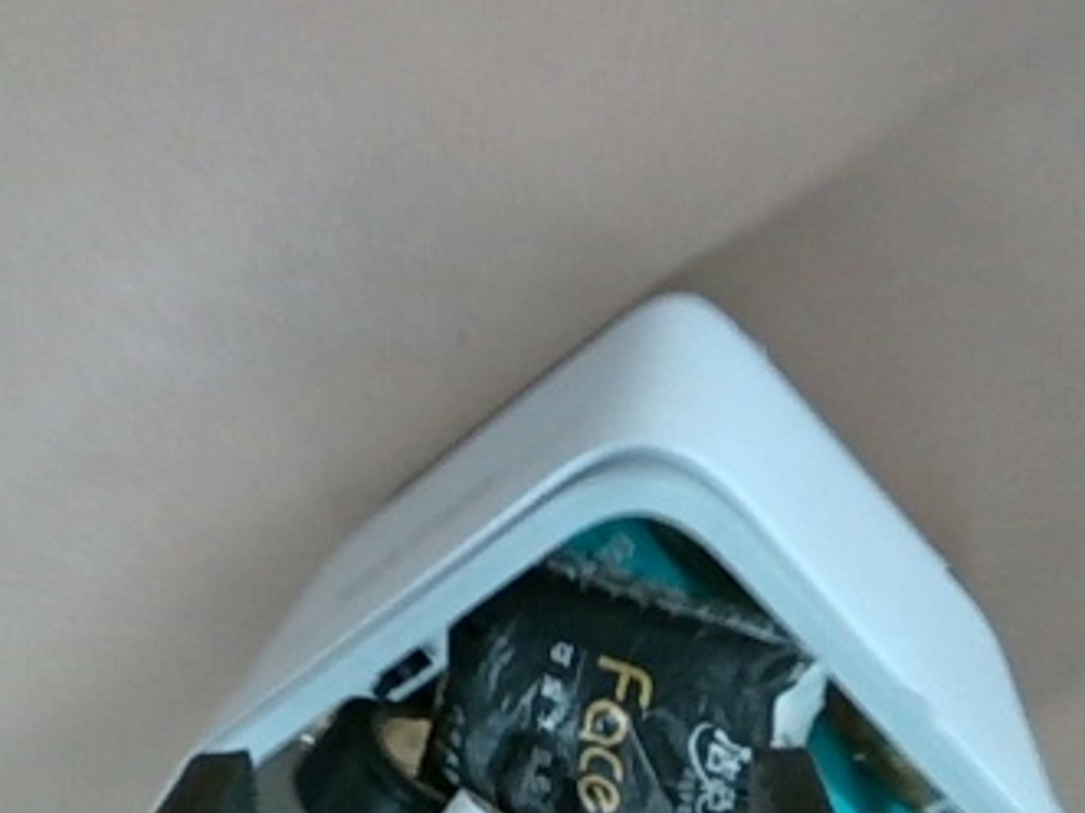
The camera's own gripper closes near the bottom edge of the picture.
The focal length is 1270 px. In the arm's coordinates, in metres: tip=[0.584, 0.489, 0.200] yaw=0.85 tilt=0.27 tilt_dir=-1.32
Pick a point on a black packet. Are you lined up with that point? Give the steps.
Black packet: at (601, 713)
Going straight down, the gripper lands at: (641, 340)
Gap right in the picture ≈ 0.004 m
Gap up in the picture ≈ -0.029 m
Picture right, in the arm's axes = (cos(yaw), sin(yaw)) = (cos(0.85), sin(0.85)) = (0.660, 0.751)
Picture up, in the arm's axes = (-sin(yaw), cos(yaw)) = (-0.751, 0.660)
Move = gap right × picture right + gap up × picture up = 0.004 × (0.660, 0.751) + (-0.029) × (-0.751, 0.660) = (0.024, -0.016) m
Target = tip + move = (0.584, 0.489) + (0.024, -0.016) = (0.608, 0.473) m
Length of the move = √(0.024² + (-0.016)²) = 0.029 m
Lined up (within 0.02 m)? 0.029 ≥ 0.02, so no
